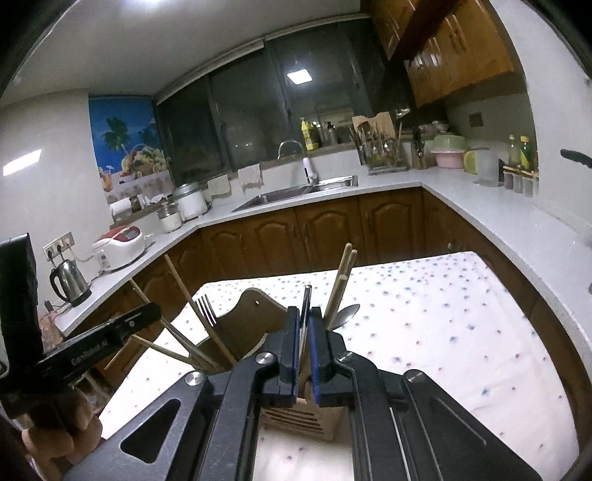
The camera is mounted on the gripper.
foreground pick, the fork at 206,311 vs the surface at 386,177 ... fork at 206,311
